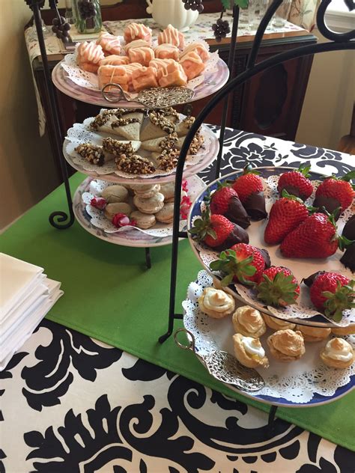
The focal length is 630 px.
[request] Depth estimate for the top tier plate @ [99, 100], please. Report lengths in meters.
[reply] 0.861 meters
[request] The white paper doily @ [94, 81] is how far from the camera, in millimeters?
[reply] 907 millimeters
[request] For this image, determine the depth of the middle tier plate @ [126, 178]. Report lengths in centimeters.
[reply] 90.6 centimeters
